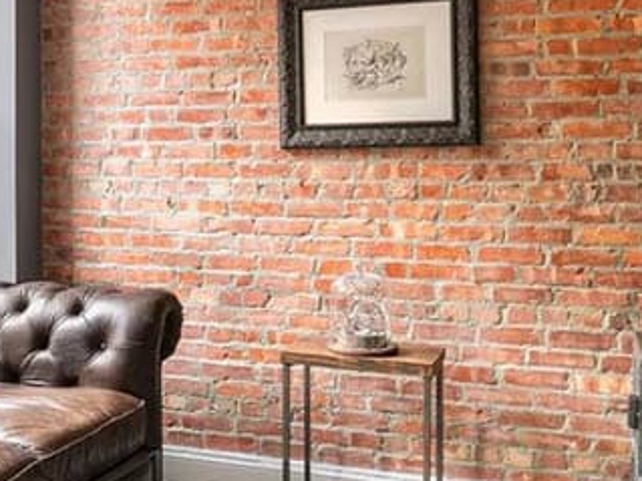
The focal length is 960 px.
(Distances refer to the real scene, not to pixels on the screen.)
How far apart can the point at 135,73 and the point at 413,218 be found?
1.23 metres

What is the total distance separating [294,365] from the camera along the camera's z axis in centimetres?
349

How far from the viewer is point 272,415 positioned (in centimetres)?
373

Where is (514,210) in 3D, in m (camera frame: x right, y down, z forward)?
(0.65, -0.11, 3.43)

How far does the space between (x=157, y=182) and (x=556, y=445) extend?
1721 millimetres

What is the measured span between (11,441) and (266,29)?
5.95 ft

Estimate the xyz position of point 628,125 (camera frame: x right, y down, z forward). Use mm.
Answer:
(991, -383, 3310)

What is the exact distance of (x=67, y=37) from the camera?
382 centimetres

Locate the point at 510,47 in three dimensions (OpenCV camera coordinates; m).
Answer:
(0.63, -0.67, 3.38)

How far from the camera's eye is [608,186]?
3.34 meters

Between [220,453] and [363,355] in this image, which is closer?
[363,355]

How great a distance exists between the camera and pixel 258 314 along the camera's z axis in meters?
3.71

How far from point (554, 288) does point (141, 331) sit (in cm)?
140

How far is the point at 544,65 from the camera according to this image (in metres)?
3.36

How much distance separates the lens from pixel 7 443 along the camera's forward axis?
8.39ft

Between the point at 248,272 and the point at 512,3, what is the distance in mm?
1362

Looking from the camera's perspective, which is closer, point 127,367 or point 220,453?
point 127,367

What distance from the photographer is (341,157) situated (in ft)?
11.8

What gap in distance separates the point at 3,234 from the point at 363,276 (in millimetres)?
1433

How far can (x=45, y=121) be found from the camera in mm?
3876
